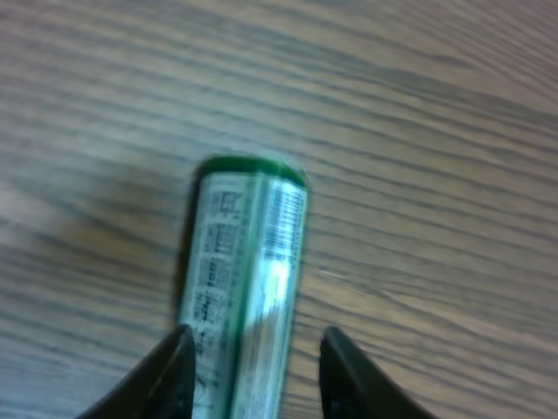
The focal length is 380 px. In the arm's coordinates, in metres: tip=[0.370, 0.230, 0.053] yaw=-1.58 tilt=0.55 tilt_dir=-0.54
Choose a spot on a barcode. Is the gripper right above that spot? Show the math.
Barcode: pixel (286, 198)
Going straight down, the gripper lands at: (237, 327)
Error right in the image ≈ 0.018 m
Error up in the image ≈ 0.039 m
Image right, in the arm's axes = (cos(yaw), sin(yaw)) = (cos(-1.58), sin(-1.58)) = (-0.009, -1.000)
Image up, in the arm's axes = (-sin(yaw), cos(yaw)) = (1.000, -0.009)
Move = error right · image right + error up · image up = 0.018 · (-0.009, -1.000) + 0.039 · (1.000, -0.009) = (0.039, -0.018) m
Target = tip + move = (0.370, 0.230) + (0.039, -0.018) = (0.409, 0.212) m
Length of the move = √(0.039² + (-0.018)²) = 0.043 m
Lined up (within 0.02 m)? 0.043 ≥ 0.02, so no
